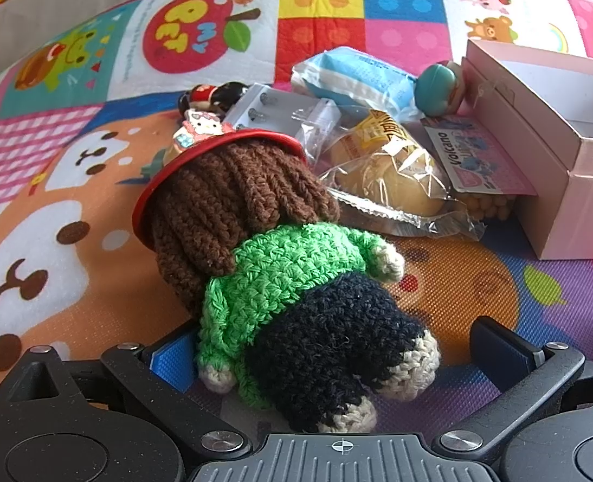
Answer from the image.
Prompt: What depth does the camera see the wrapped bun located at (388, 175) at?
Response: About 18.3 centimeters from the camera.

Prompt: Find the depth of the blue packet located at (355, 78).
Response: 23.5 centimeters from the camera.

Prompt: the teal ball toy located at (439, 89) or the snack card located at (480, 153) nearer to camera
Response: It's the snack card.

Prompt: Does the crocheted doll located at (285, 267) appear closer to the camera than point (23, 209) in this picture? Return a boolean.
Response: True

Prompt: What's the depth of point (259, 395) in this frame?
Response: 12.0 centimeters, roughly.

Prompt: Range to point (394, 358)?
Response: Roughly 11.0 centimeters.

